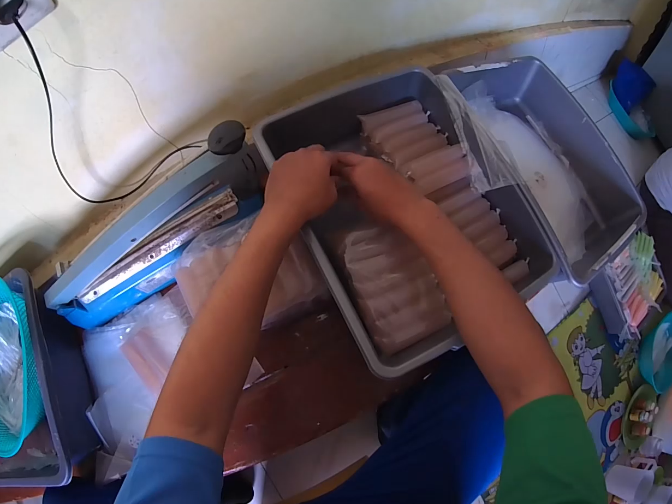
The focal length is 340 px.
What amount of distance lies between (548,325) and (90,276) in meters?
1.04

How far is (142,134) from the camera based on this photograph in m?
0.42

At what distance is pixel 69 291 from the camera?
38.8 cm

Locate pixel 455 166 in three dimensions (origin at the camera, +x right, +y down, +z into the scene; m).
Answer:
(0.182, -0.128, 0.470)

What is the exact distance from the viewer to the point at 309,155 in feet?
1.27

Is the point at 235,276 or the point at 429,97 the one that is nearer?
the point at 235,276

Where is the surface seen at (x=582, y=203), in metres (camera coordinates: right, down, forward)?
(0.507, -0.105, 0.542)

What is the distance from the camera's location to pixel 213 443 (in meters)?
0.26

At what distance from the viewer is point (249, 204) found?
45.5cm

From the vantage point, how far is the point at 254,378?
449 mm

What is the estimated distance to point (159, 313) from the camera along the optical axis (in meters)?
0.48

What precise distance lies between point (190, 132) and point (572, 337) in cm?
105.2

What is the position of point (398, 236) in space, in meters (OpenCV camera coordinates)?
(0.087, -0.022, 0.460)

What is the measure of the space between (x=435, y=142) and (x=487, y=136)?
95 millimetres

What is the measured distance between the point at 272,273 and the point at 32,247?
47.8cm

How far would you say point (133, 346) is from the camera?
0.46 meters

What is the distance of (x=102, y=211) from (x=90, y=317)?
18.8 centimetres

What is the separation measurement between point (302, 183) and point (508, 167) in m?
0.29

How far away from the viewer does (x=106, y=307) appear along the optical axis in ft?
1.49
